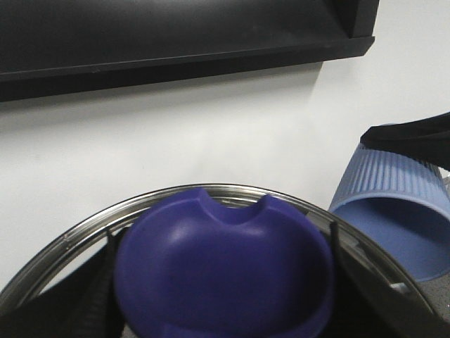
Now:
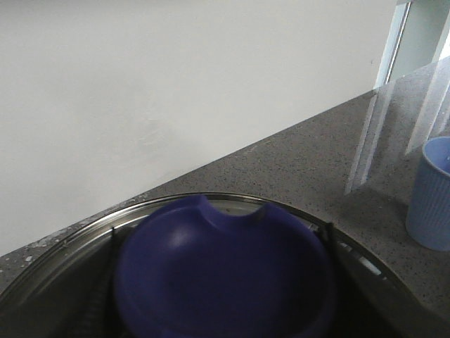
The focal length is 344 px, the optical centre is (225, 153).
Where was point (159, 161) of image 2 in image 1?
hidden
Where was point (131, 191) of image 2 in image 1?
hidden
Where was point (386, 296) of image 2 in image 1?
on the gripper
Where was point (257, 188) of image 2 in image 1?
hidden
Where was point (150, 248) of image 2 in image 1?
on the gripper
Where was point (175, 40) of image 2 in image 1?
[280, 137]
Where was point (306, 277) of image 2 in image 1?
on the gripper
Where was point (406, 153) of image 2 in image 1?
out of view
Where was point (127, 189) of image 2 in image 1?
hidden
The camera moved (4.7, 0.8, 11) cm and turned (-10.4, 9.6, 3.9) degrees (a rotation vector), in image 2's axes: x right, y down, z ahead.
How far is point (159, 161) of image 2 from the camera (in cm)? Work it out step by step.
Same point in image 1: hidden, so can't triangulate
Estimated depth: about 44.9 cm
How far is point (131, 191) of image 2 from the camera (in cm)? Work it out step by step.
Same point in image 1: hidden, so can't triangulate
Estimated depth: about 44.4 cm
